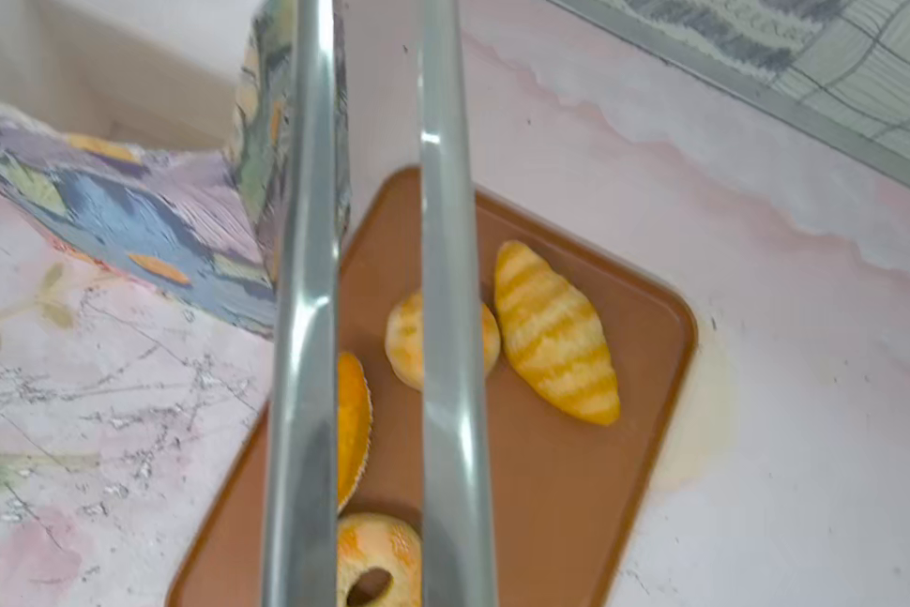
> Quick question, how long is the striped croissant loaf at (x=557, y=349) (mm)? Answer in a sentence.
Physically, the striped croissant loaf at (x=557, y=349) is about 118 millimeters in length.
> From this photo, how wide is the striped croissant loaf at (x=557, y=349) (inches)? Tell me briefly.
The striped croissant loaf at (x=557, y=349) is roughly 2.7 inches across.
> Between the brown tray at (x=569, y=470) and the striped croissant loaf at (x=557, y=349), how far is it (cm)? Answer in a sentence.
The actual distance between the striped croissant loaf at (x=557, y=349) and the brown tray at (x=569, y=470) is close to 8.7 centimeters.
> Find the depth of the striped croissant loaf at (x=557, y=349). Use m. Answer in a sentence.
Looking through the camera, the striped croissant loaf at (x=557, y=349) is about 0.437 meters away.
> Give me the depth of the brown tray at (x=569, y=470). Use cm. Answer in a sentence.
Seen from the camera, the brown tray at (x=569, y=470) lies at a depth of 46.2 centimeters.
